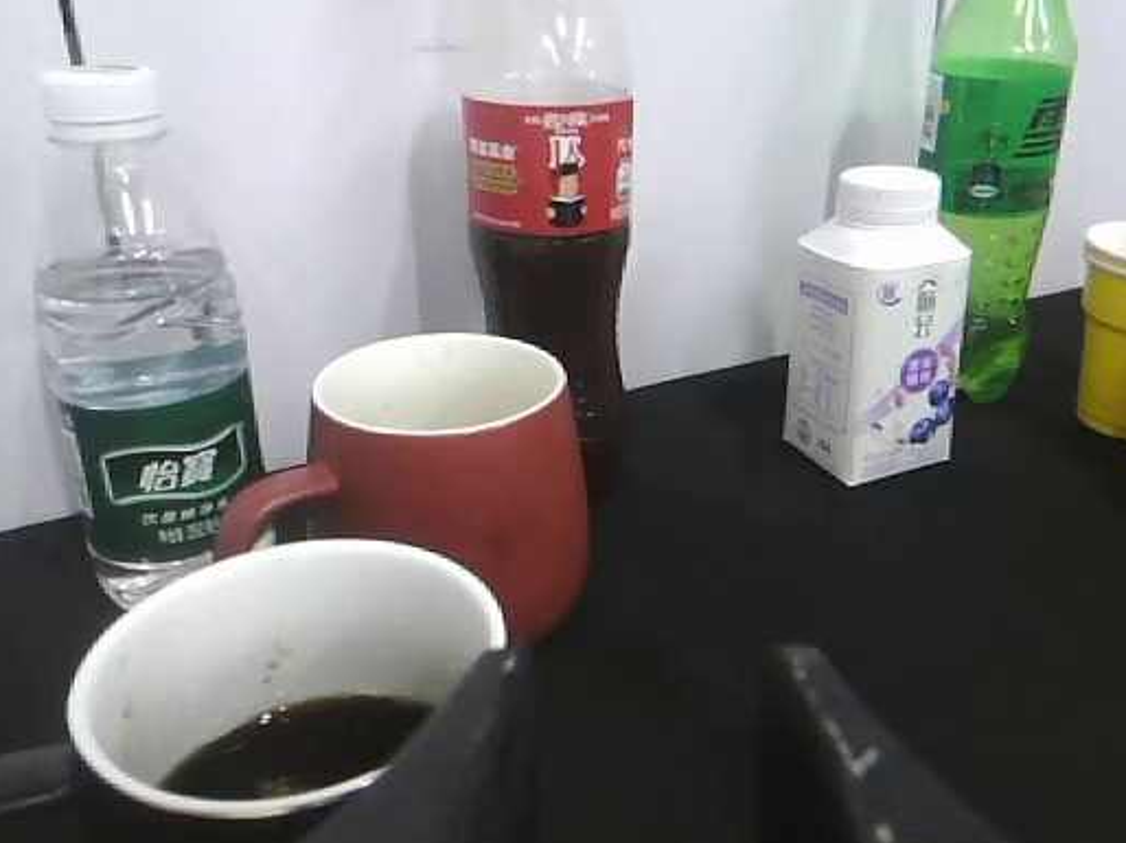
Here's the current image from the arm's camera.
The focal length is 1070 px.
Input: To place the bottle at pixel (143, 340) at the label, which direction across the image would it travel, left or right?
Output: right
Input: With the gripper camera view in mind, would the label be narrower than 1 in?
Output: no
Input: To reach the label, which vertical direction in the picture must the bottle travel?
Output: up
